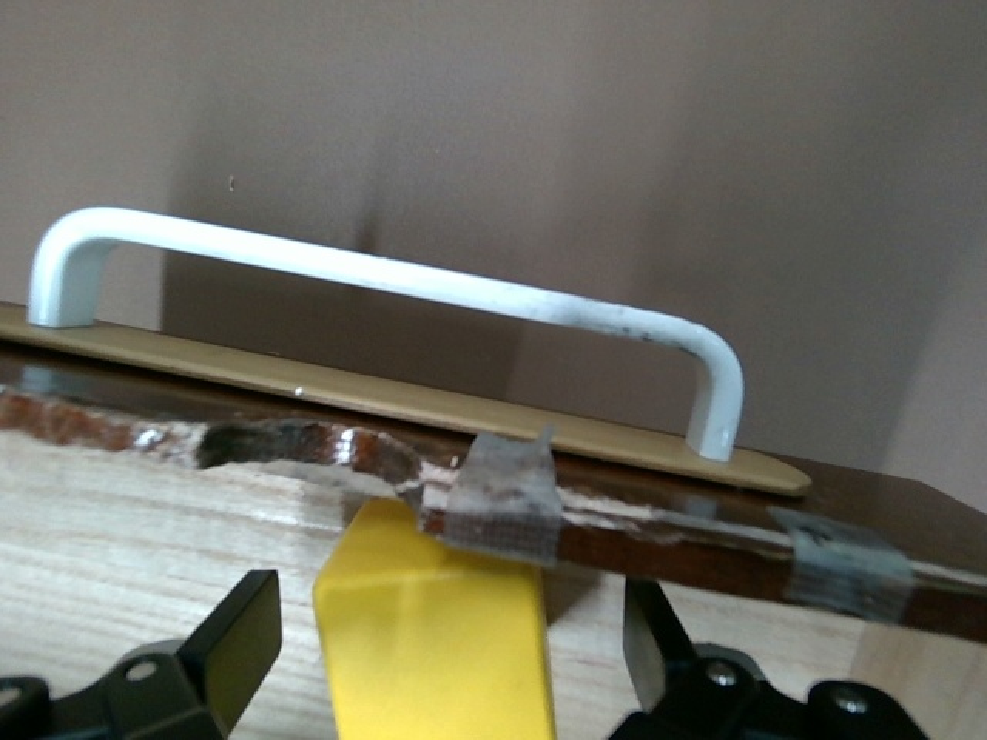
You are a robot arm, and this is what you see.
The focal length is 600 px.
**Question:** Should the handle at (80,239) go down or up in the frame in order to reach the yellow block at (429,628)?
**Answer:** down

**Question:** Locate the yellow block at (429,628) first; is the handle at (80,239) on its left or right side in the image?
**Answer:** left

